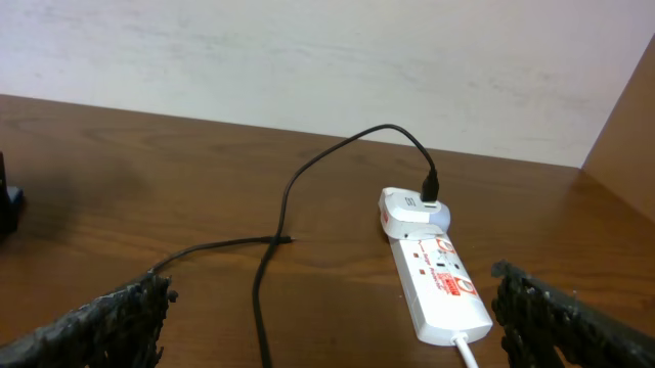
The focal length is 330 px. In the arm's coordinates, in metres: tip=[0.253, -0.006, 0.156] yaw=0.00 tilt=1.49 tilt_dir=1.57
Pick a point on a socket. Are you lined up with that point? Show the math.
Socket: pixel (435, 281)
Where the gripper would land, going straight down: below the picture
Gap right in the picture ≈ 0.112 m
Gap up in the picture ≈ 0.148 m
Picture right, in the arm's axes = (cos(yaw), sin(yaw)) = (cos(0.00), sin(0.00)) = (1.000, 0.000)
Picture up, in the arm's axes = (-sin(yaw), cos(yaw)) = (0.000, 1.000)
Move = gap right * picture right + gap up * picture up = 0.112 * (1.000, 0.000) + 0.148 * (0.000, 1.000) = (0.112, 0.148) m
Target = tip + move = (0.253, -0.006) + (0.112, 0.148) = (0.365, 0.142) m
Distance to move = sqrt(0.112^2 + 0.148^2) = 0.186 m
Lined up (within 0.02 m)? 0.186 >= 0.02, so no
